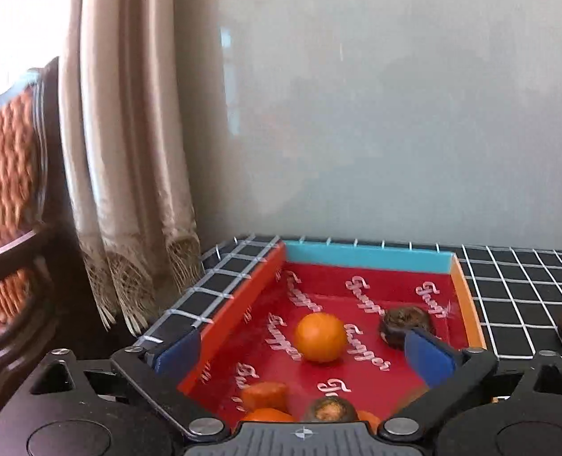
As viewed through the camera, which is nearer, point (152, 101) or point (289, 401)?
point (289, 401)

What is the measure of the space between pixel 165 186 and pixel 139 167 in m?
0.05

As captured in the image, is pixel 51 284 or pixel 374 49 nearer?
pixel 374 49

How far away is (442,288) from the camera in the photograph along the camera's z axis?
0.948 ft

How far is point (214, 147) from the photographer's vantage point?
0.56m

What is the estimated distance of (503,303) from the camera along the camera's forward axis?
29.0 centimetres

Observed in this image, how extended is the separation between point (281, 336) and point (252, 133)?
0.36 m

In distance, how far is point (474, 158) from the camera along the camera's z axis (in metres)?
0.43

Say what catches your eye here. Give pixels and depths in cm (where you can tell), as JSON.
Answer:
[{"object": "dark brown fruit", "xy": [407, 322]}, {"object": "curtain", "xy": [126, 144], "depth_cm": 47.0}, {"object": "orange", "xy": [320, 337], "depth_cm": 23.3}, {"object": "box", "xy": [468, 300], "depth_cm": 20.8}]

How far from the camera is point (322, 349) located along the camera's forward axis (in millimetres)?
233

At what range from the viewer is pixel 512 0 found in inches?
12.67

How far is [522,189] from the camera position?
411mm

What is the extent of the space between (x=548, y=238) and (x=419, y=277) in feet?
1.06

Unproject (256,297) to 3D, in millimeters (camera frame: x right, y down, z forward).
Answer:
(-21, 58, 274)

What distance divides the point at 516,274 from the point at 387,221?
218 millimetres

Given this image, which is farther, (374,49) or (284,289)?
(374,49)

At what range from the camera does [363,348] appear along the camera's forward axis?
0.25 metres

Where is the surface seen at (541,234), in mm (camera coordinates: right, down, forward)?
(418, 3, 415)
